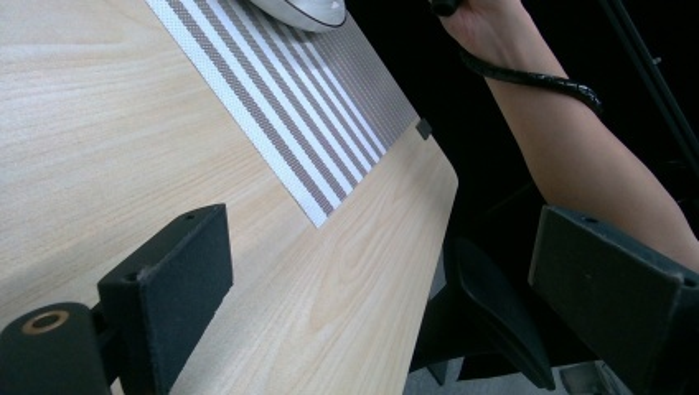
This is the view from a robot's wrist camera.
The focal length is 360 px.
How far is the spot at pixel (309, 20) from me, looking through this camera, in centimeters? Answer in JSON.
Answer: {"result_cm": 26.7}
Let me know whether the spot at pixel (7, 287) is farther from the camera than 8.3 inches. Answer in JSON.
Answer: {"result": false}
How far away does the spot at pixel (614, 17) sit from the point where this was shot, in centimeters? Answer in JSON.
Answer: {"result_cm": 93.6}
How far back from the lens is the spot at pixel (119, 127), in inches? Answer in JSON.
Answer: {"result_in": 5.7}
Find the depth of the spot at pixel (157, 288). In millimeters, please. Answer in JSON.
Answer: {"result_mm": 63}
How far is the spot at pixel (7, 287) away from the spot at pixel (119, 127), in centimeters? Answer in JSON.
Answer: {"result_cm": 7.0}
